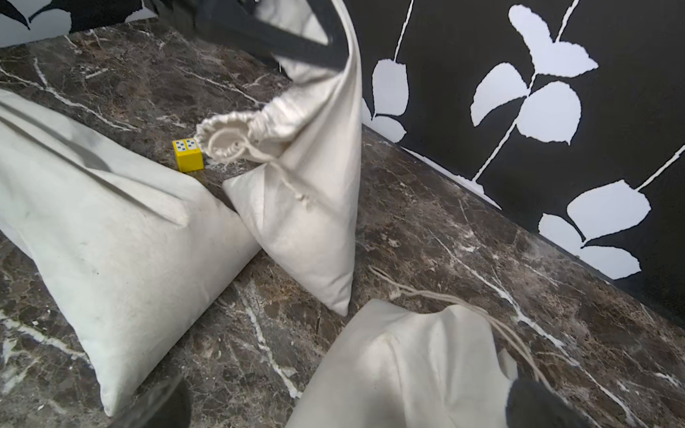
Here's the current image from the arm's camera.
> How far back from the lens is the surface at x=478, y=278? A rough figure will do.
16 inches
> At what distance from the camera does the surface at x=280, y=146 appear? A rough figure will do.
9 inches
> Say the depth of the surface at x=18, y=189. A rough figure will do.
10 inches
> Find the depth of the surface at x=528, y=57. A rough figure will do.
16 inches
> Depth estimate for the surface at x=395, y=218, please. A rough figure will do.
18 inches
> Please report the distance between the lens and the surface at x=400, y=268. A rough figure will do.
16 inches
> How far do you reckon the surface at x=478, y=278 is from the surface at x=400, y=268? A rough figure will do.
4 inches
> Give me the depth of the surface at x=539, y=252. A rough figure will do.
19 inches
